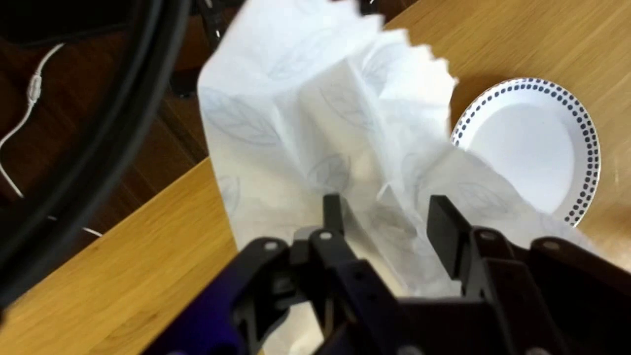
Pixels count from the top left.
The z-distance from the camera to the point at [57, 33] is 36cm.
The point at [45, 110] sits 115cm from the camera.
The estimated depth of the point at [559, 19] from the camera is 56cm.
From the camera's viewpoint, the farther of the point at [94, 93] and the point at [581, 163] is the point at [94, 93].
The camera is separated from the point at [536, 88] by 54cm.
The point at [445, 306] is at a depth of 9cm.
